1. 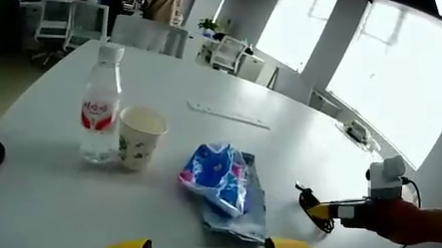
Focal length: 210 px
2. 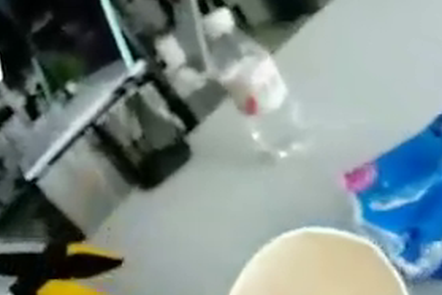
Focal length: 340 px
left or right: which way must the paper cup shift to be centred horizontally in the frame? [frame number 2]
Left
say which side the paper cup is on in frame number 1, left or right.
Left
